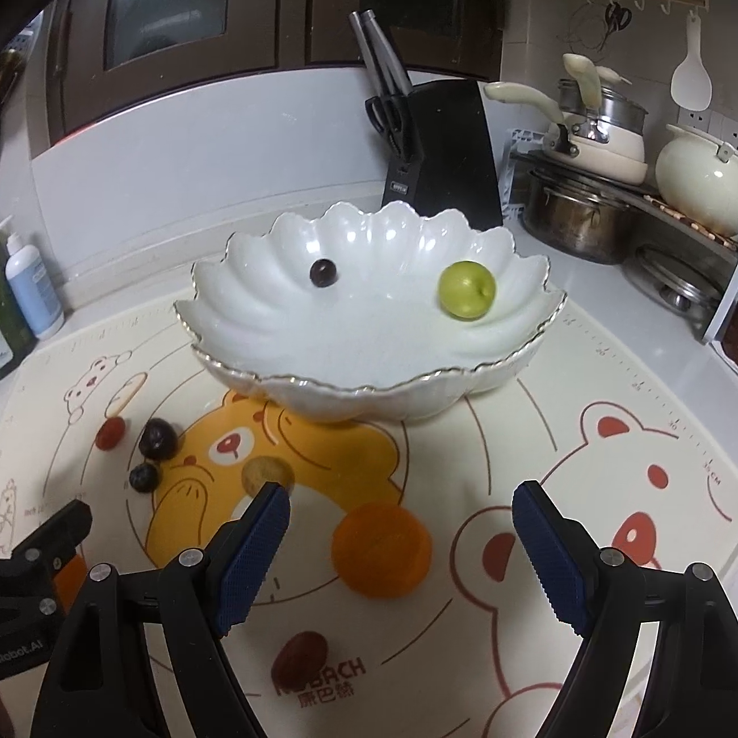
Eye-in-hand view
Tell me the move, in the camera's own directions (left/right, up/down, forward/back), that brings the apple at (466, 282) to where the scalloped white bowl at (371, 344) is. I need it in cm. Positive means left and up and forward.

[+7.6, -5.2, -0.1]

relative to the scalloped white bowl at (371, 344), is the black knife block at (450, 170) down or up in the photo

up

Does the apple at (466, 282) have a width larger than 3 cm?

yes

